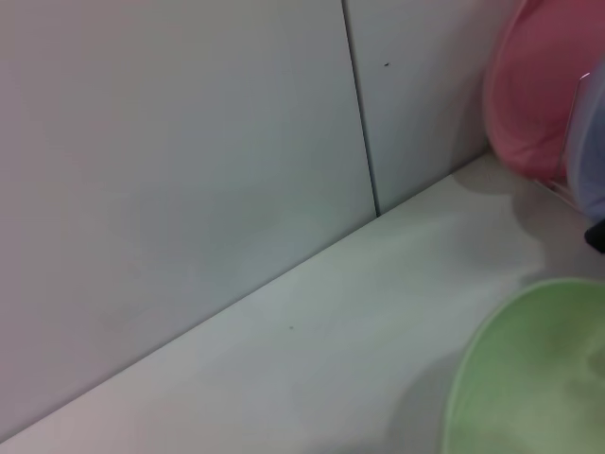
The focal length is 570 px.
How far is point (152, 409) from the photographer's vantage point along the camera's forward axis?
1.411 ft

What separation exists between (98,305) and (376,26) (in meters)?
0.275

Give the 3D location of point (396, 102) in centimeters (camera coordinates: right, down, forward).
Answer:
(7.8, -9.9, 45.1)

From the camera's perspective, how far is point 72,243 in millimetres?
372

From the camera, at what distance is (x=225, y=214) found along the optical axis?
42.4 centimetres

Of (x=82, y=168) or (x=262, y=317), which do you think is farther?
(x=262, y=317)

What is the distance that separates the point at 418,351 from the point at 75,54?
29.0 cm

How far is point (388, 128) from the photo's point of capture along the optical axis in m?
0.463

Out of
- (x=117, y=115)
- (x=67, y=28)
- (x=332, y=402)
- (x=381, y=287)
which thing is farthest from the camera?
(x=381, y=287)

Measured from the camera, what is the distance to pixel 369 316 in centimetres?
44.0

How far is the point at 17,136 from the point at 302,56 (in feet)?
0.591

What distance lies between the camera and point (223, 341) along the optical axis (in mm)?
455

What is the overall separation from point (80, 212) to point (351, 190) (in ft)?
0.711

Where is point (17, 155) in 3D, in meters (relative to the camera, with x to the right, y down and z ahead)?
(-0.154, -0.041, 0.321)

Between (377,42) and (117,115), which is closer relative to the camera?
(117,115)

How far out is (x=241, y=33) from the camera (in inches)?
13.76

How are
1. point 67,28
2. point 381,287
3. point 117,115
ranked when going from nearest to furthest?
point 67,28 < point 117,115 < point 381,287

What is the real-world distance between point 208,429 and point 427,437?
5.94 inches

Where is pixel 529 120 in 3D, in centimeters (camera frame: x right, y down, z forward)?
(18.6, -8.7, 46.3)

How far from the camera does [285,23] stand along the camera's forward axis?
36.1cm

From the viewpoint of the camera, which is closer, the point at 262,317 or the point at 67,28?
the point at 67,28

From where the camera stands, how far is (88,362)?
0.437 m

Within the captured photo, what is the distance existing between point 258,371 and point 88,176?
187 millimetres
